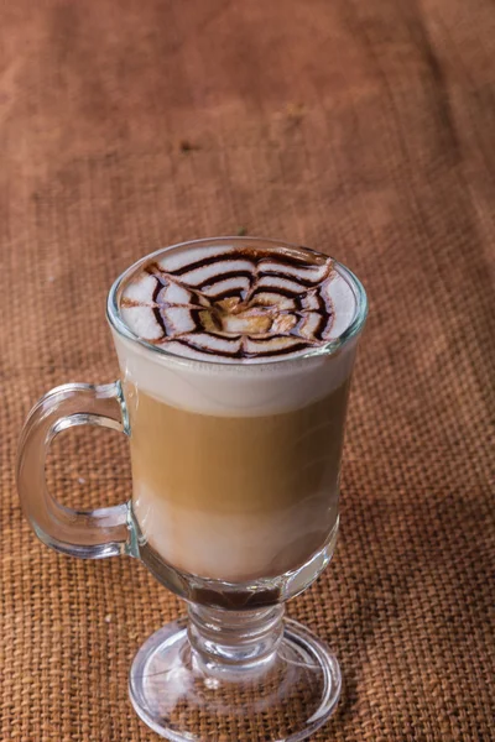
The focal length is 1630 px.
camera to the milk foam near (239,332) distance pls 18.4 inches.
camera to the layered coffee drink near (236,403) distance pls 18.0 inches.
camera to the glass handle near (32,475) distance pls 20.1 inches.
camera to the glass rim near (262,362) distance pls 17.7 inches.
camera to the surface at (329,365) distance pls 18.2 inches.
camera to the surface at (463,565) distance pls 23.1 inches.
